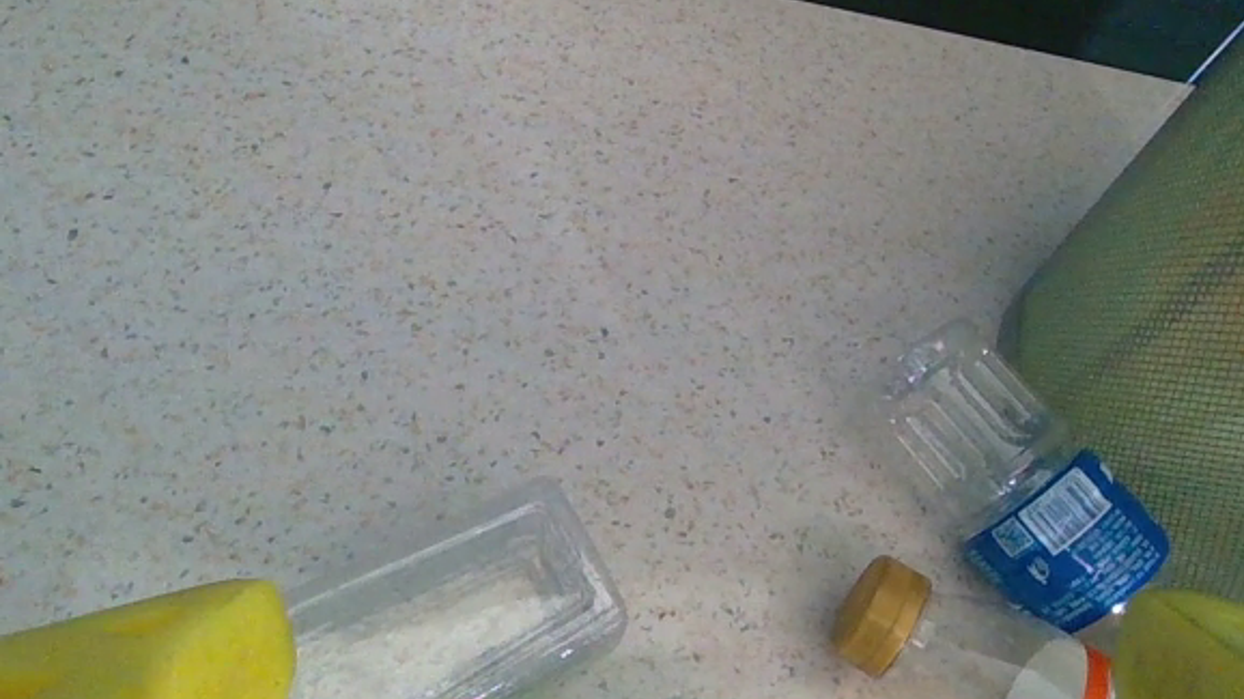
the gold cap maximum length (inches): 1.5
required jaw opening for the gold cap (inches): 1.0
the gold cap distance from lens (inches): 11.2
